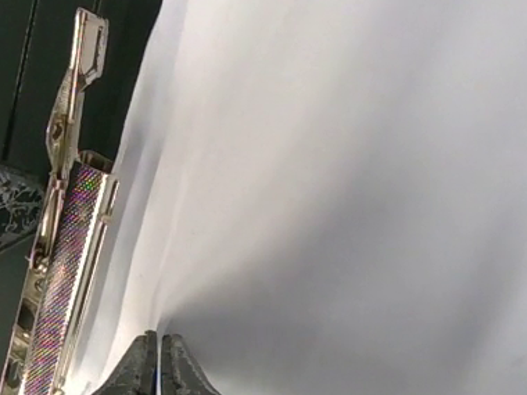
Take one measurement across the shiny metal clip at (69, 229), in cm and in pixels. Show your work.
Physical size ≈ 1.7 cm
Edge pixels: (40, 224), (103, 235)
Apparent size = √((103 - 40)² + (235 - 224)²) = 64 px
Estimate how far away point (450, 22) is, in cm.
10.7
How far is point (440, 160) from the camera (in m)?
0.112
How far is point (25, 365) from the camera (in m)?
0.164
